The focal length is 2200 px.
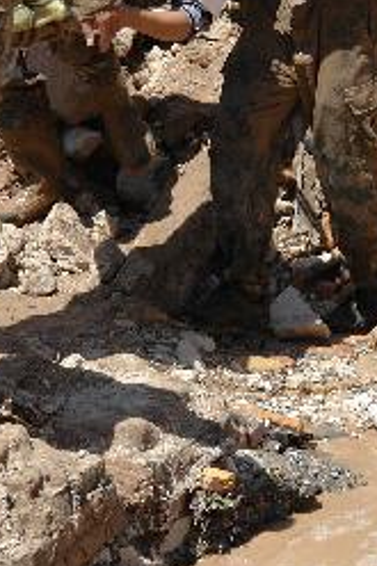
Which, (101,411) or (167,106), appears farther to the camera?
(167,106)

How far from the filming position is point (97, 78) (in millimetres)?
7578

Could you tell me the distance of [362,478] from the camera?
667cm

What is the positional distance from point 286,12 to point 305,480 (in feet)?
5.08

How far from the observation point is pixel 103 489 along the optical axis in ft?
19.7

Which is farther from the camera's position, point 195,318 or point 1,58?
point 195,318

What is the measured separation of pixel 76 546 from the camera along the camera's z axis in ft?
19.2

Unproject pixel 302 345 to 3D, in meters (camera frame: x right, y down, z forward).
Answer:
(0.39, 0.21, 7.50)

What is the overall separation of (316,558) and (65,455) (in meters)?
0.80

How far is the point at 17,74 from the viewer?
7.47 meters

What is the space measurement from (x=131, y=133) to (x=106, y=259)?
1.55 feet

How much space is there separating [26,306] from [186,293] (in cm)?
56

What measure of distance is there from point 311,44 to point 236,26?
1.38 meters

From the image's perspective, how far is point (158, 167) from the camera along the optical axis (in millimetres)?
7906

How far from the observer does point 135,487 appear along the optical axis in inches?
241

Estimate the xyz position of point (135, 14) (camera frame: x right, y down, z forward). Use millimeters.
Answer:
(-157, -804, 6592)

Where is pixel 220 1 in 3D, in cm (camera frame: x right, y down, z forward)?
(10, -89, 697)

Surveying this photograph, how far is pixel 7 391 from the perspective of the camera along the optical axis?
249 inches

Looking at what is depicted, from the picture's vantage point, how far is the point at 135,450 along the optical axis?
20.5ft

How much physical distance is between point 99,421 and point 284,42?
1529 millimetres
